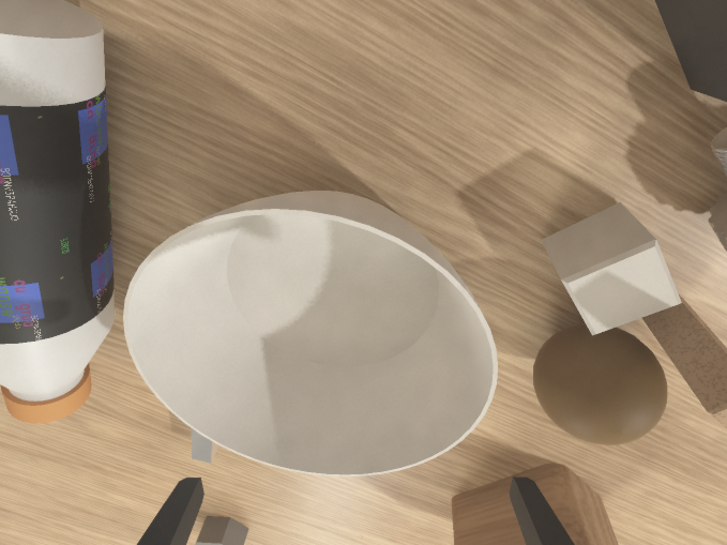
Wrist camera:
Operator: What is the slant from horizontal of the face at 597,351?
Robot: Approximately 77 deg
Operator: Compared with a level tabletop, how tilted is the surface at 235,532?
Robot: Approximately 90 deg
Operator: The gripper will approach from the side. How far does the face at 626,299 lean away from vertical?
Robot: Approximately 90 deg
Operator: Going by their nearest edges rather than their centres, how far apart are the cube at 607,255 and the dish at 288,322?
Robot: Approximately 27 millimetres
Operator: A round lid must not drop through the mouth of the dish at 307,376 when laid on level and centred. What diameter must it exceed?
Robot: Approximately 111 millimetres
